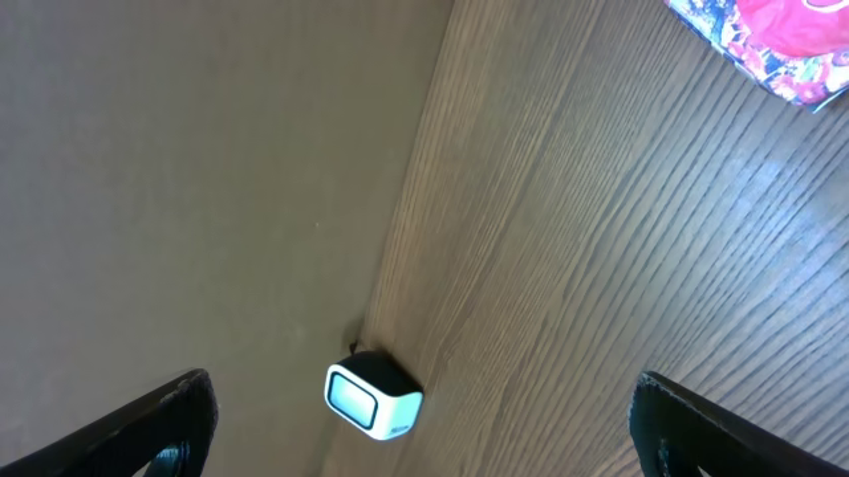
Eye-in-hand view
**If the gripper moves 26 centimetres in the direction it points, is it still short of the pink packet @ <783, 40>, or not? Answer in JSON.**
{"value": false}

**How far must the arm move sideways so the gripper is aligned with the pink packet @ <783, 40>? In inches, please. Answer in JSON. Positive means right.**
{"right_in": 7.8}

